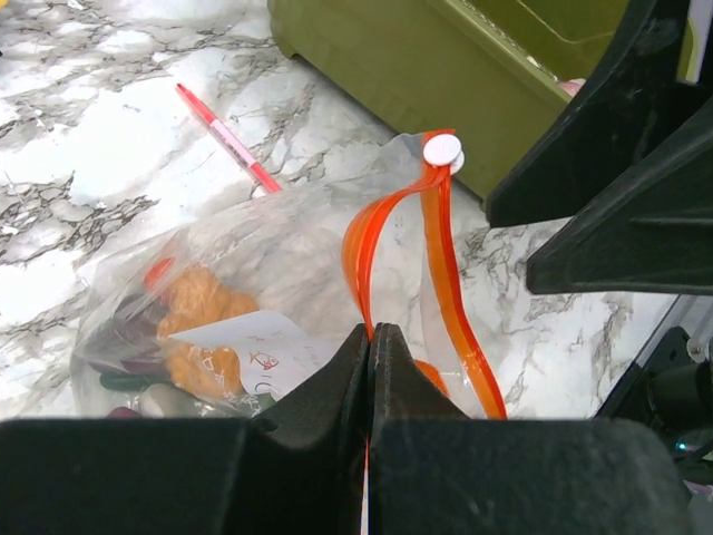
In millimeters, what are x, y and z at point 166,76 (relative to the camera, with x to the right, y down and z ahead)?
(-158, -160, 419)

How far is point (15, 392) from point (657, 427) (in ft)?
1.751

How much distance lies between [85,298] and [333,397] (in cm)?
30.3

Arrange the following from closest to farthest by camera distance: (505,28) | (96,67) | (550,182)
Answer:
1. (550,182)
2. (96,67)
3. (505,28)

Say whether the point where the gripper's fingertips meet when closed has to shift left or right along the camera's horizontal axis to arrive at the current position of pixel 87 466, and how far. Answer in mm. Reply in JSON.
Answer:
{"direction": "left", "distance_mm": 23}

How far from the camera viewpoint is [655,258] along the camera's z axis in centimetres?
14.4

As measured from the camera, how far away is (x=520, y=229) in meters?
0.501

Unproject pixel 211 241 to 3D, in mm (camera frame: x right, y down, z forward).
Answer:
(-108, -20, 372)

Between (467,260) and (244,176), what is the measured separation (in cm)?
21.7

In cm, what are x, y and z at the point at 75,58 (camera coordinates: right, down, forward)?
(-21.9, -16.3, 39.6)

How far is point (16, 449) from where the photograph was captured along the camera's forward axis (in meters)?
0.034

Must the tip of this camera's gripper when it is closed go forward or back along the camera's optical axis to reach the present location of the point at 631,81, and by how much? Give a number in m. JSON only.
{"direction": "forward", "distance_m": 0.026}

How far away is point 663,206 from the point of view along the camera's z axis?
0.446ft

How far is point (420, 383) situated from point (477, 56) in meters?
0.315

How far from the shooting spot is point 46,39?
394mm

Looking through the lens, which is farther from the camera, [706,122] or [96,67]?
[96,67]

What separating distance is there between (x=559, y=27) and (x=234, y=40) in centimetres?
36.6

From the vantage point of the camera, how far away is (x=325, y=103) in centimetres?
47.0

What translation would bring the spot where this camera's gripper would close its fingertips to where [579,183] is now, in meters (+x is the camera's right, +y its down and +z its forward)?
(0.087, -0.055, 0.043)

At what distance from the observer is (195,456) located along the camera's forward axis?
0.109 feet

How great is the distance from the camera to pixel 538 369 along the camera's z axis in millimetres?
444

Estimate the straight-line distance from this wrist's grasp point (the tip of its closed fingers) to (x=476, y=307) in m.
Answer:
0.315

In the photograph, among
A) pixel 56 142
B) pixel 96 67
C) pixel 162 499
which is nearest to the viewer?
pixel 162 499

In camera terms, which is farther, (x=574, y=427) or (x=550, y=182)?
(x=550, y=182)

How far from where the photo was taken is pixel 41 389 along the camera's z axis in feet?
1.010

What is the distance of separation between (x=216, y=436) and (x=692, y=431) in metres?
0.552

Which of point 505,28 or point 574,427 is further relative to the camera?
point 505,28
